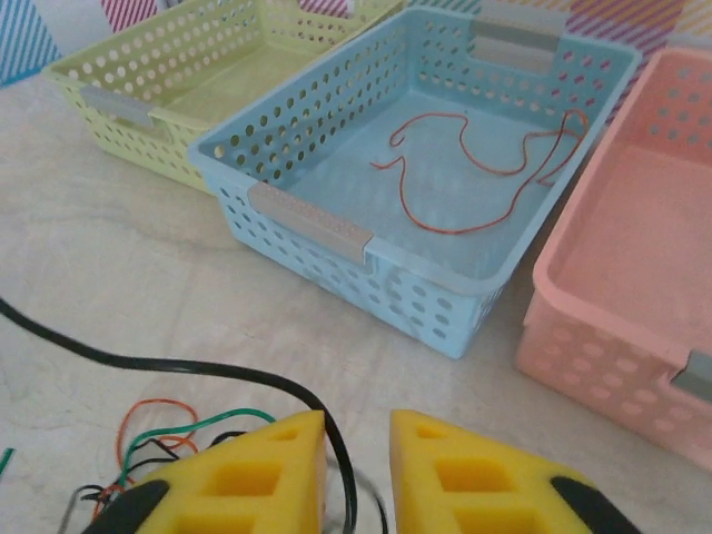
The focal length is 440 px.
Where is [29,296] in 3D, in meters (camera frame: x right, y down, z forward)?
(-0.231, 0.020, 0.311)

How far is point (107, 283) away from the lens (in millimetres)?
316

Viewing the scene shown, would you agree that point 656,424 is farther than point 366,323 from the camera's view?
No

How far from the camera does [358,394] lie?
0.823ft

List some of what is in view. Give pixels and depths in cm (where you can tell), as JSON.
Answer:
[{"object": "black cable", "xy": [167, 365]}, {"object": "lone orange cable", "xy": [490, 167]}, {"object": "blue basket", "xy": [307, 217], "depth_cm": 22.6}]

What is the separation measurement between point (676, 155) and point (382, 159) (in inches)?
9.86

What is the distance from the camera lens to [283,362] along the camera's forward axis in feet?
0.876

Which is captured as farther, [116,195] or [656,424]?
[116,195]

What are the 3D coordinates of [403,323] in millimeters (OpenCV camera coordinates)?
(31, 33, 263)

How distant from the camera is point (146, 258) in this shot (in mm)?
330

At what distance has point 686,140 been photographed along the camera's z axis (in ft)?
1.176

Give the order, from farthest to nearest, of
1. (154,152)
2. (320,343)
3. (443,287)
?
(154,152) → (320,343) → (443,287)

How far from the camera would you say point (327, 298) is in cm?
29.6

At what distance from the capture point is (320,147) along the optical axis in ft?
1.257

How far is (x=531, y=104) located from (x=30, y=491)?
46.4 centimetres

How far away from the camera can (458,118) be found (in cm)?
42.8

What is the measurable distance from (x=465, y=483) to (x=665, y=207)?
1.158ft

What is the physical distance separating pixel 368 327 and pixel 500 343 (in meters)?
0.081
